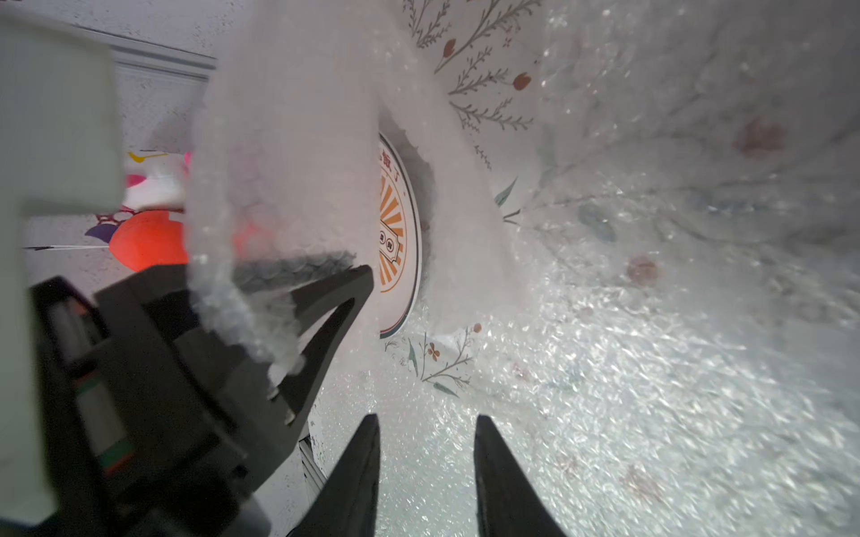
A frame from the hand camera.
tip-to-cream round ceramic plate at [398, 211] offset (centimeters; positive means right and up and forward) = [-2, +1, +18]
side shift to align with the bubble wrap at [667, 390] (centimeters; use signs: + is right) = +10
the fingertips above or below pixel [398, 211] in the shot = below
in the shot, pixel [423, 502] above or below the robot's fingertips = below
